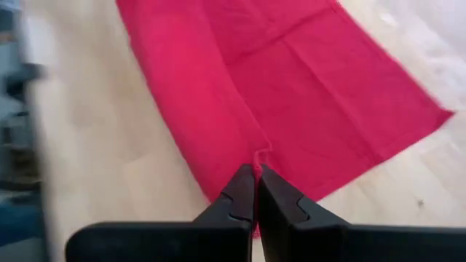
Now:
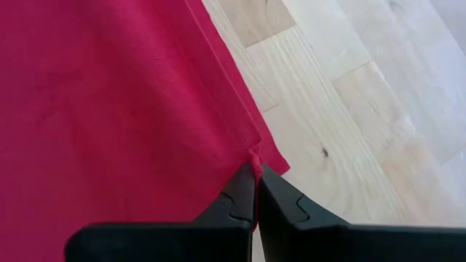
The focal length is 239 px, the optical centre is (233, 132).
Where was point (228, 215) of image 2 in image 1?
on the gripper
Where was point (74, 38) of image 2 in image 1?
[274, 137]
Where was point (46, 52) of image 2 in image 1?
[263, 145]
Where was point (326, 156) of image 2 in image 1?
[421, 204]
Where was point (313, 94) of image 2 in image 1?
[408, 165]
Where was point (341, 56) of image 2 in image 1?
[426, 139]
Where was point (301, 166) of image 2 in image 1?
[404, 210]
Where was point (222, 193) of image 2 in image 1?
on the gripper
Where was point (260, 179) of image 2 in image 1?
on the gripper
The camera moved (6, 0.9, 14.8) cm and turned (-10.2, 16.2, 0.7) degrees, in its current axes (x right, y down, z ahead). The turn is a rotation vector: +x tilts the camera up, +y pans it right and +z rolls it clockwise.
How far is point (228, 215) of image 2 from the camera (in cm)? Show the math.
Match in image 1: it moves with the camera, so can't triangulate
Depth by eye ≈ 6.2 cm
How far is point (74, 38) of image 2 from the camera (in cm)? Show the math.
Match in image 1: (274, 137)
Lens distortion: small
Without the rotation = (274, 137) rotated by (10.2, -16.2, -0.7) degrees = (206, 94)
Disparity in x = 206 − 74 = 132 px
Pixels from centre = 206 − 233 = -27 px
Depth = (focal length × move right − pixels from centre × move ahead) ÷ disparity = (239 × 6 − (-27) × 14.8) ÷ 132 = (1434 − (-399.6)) ÷ 132 = 1833.6 ÷ 132 = 13.9 cm
